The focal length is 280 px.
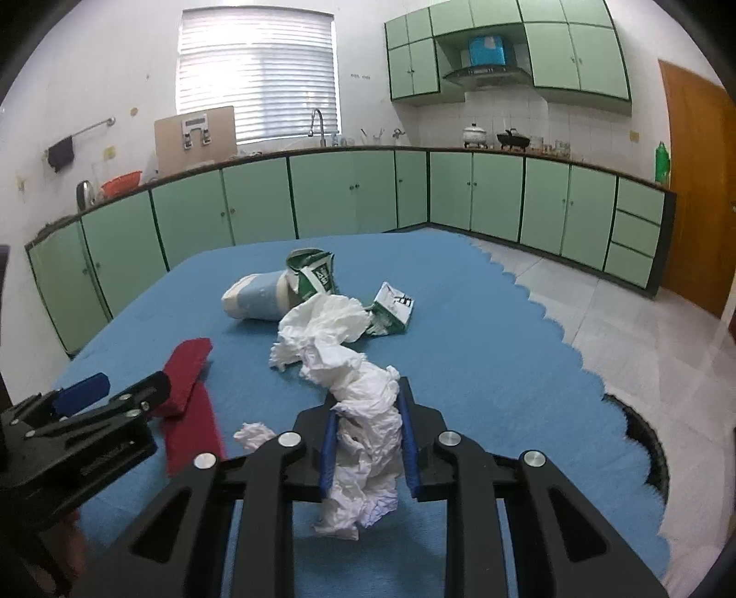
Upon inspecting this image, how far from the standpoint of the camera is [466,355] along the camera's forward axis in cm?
21.3

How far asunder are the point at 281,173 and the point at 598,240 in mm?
2203

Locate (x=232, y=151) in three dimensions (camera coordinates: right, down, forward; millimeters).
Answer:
(-898, -1058, 1470)

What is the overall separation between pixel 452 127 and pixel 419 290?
305.2 cm

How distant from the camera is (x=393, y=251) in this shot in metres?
0.443

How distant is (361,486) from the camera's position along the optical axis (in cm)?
8.5

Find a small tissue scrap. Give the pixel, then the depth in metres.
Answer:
(252,434), 0.092 metres

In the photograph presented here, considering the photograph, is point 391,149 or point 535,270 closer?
point 535,270

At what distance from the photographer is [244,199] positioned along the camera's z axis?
4.860ft

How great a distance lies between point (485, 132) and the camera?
2.041m

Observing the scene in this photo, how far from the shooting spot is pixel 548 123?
1710mm

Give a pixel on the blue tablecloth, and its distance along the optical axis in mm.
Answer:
(483, 350), 217 mm

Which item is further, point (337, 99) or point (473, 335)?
point (337, 99)

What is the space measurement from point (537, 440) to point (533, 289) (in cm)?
155.1

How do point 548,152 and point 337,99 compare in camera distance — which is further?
point 337,99

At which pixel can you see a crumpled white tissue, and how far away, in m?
(368, 442), 0.090 m

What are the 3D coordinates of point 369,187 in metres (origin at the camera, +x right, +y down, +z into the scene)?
(0.002, -0.973, 2.048)

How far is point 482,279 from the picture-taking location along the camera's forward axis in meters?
0.324

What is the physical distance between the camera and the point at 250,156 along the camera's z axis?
140.5 cm

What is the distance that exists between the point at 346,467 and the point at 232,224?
1729 mm
